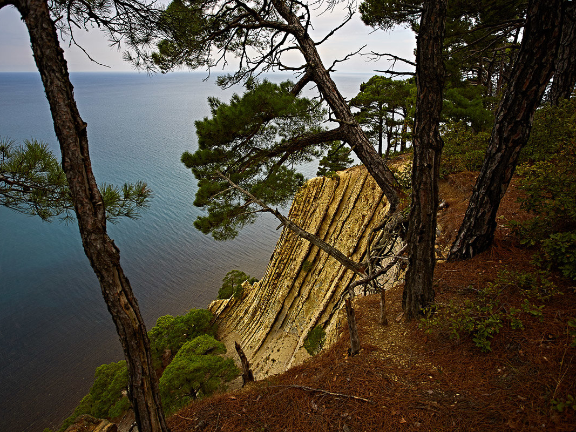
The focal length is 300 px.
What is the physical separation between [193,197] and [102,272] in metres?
22.4

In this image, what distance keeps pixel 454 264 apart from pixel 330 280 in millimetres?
5387

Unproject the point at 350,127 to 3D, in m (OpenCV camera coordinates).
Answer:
(1.17, -1.66, 5.61)

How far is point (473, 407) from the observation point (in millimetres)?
2608

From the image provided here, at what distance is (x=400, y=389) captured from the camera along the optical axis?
120 inches

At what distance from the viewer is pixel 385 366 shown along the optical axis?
11.3 ft

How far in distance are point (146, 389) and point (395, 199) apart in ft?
15.8

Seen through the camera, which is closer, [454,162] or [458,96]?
[454,162]

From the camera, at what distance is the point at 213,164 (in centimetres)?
589

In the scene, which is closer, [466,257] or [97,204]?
[97,204]

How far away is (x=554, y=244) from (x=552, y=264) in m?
0.45

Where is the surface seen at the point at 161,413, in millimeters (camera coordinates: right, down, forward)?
(-1192, 1853, 2809)

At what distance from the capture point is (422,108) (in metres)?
3.35

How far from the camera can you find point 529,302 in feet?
11.1

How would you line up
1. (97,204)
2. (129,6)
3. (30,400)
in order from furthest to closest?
(30,400)
(129,6)
(97,204)

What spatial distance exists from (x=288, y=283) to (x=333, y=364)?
7.49m

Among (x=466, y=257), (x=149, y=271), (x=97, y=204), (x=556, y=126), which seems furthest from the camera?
(x=149, y=271)

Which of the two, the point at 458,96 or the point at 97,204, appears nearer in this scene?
the point at 97,204

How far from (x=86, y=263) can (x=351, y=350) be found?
19123mm

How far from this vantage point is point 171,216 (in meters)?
21.8

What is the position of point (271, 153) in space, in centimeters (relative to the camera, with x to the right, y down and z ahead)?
(-32, -124, 590)

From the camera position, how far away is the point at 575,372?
2.40 meters

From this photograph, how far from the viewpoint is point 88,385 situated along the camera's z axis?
11.3 meters
